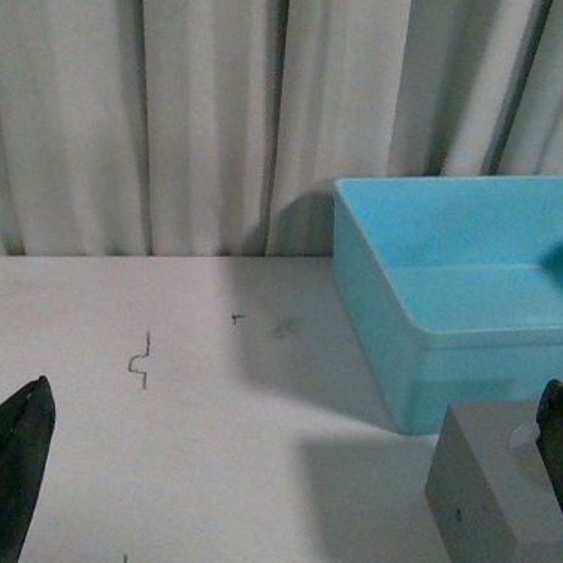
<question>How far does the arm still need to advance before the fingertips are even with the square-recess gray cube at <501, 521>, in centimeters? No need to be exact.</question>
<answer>11 cm or so.</answer>
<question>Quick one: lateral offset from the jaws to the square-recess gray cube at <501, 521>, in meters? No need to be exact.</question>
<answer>It's 0.12 m to the right.</answer>
